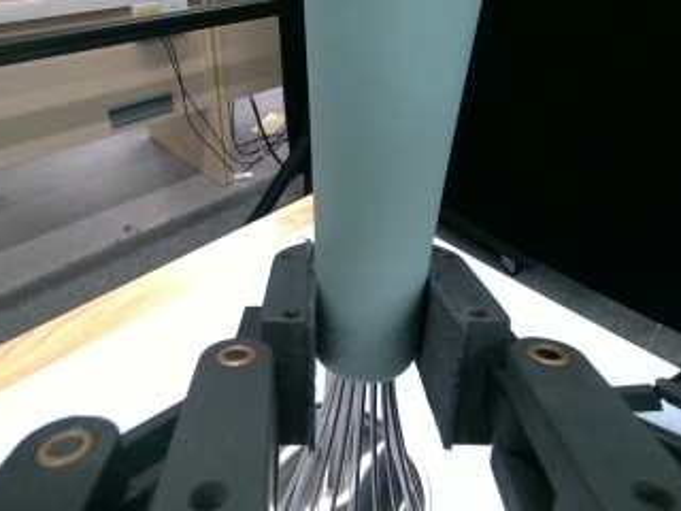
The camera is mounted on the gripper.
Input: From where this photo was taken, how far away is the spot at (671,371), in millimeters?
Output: Approximately 446 mm.
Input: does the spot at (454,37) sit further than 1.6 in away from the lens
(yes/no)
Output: yes
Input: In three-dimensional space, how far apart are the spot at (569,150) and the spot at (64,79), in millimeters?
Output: About 1333 mm, straight-line.
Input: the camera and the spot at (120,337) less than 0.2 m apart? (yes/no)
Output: no
